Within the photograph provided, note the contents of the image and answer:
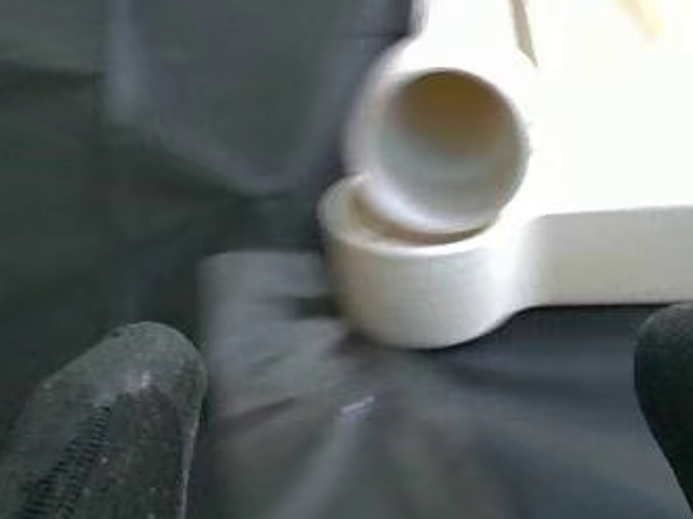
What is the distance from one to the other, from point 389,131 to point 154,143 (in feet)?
0.626

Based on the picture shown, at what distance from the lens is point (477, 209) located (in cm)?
24.2

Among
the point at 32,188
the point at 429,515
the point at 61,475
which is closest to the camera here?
the point at 61,475

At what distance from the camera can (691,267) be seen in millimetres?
257

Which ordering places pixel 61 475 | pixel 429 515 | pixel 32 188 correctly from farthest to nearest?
pixel 32 188 > pixel 429 515 > pixel 61 475

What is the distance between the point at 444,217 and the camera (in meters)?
0.243

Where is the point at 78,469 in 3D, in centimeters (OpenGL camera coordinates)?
(-2.1, -1.7, -6.9)

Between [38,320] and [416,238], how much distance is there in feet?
0.429

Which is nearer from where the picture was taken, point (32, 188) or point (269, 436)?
point (269, 436)

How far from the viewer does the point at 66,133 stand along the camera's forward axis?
1.372ft

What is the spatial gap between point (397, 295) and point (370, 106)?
5.5 centimetres

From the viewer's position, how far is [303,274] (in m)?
0.296

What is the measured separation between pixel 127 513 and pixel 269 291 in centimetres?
21.5

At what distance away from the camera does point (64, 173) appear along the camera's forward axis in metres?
0.385

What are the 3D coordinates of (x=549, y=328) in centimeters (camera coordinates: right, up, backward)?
(6.3, -2.2, -26.5)

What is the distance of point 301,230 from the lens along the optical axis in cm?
32.4

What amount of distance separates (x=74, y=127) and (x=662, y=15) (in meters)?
0.300

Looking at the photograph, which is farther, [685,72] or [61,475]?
[685,72]

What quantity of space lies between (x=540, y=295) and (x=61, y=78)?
12.46 inches

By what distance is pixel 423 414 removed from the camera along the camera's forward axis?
23.4 cm

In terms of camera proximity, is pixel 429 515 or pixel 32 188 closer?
pixel 429 515

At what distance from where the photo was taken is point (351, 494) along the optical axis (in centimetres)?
20.8

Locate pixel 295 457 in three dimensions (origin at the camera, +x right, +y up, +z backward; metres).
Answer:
(-0.013, -0.050, -0.220)
